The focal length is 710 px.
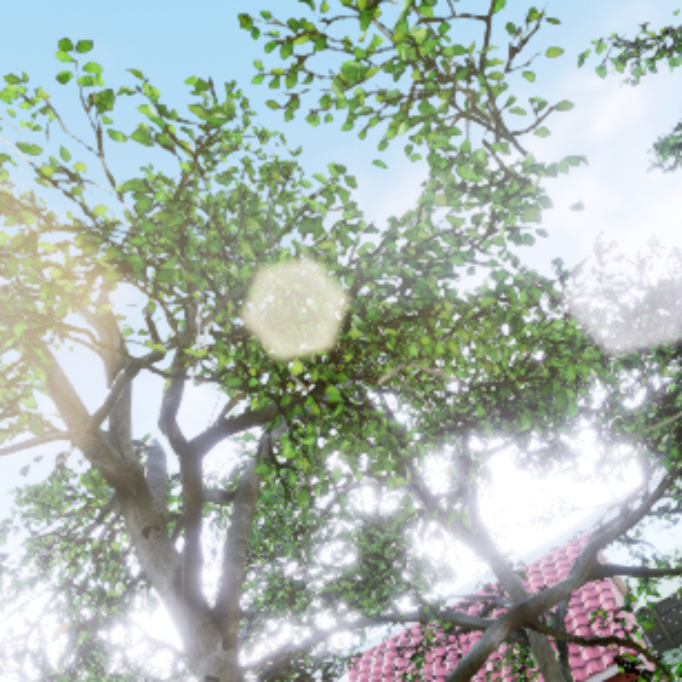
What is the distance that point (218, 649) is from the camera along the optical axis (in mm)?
6814

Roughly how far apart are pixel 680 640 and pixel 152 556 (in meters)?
35.6

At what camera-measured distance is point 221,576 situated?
7477 millimetres

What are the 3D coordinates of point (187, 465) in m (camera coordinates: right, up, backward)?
(-1.32, -1.11, -6.84)

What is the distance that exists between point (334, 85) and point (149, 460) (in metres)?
6.88

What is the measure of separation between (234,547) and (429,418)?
7261 millimetres

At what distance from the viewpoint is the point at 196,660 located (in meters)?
6.80

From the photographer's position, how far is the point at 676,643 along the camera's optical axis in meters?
34.8

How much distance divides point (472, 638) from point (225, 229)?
887 inches

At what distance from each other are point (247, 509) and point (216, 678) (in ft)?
6.25

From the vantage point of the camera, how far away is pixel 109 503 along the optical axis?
45.2ft

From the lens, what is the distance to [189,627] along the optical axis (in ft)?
22.9

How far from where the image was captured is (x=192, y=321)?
6.99 metres

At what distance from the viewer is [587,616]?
22.2m

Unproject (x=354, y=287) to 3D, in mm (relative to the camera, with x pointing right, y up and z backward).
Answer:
(163, 473, -6110)

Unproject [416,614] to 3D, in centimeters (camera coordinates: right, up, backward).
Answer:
(179, -591, -1578)

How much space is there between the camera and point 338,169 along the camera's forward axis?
4.24 m
